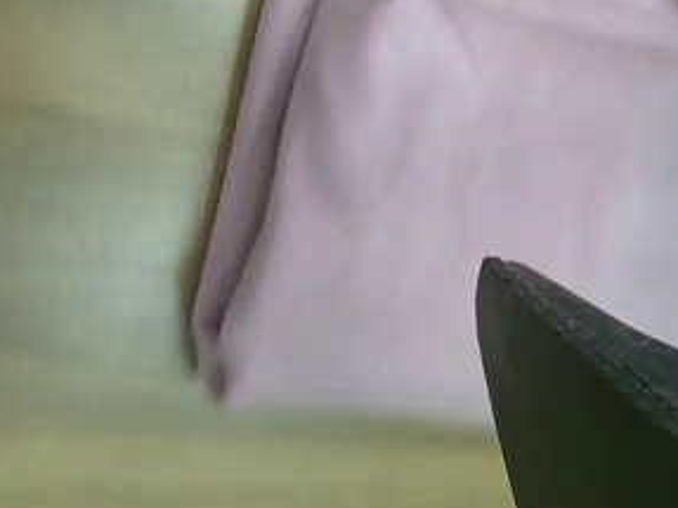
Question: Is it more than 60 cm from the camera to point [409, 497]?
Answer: no

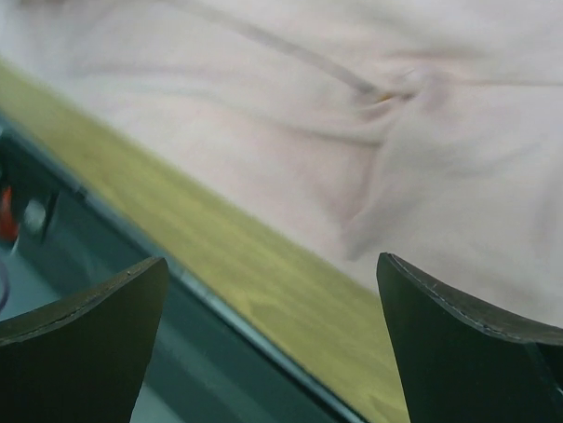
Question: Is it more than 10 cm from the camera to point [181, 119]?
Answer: yes

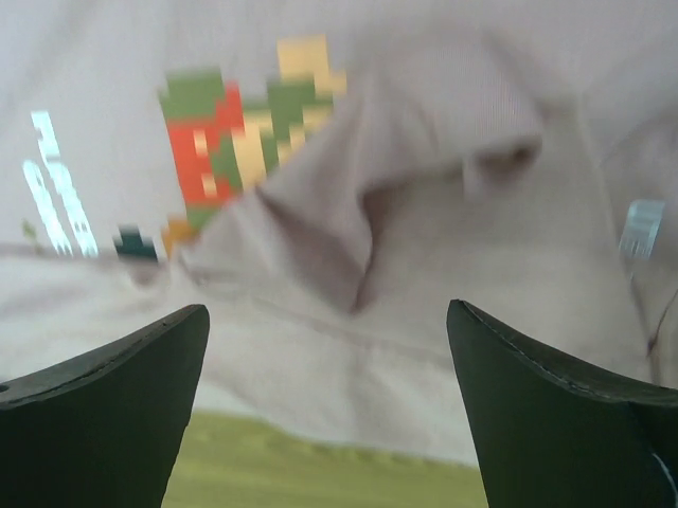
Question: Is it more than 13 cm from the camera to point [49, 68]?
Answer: yes

